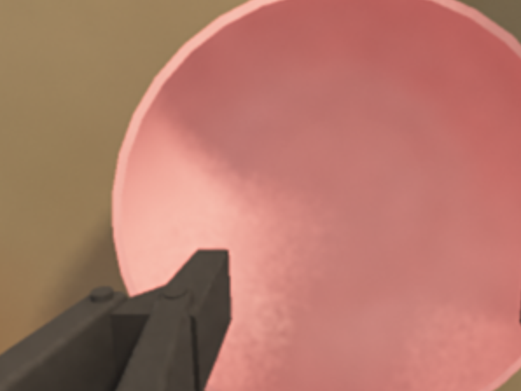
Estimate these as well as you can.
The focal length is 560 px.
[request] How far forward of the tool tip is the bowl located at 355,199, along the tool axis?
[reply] 9.1 cm
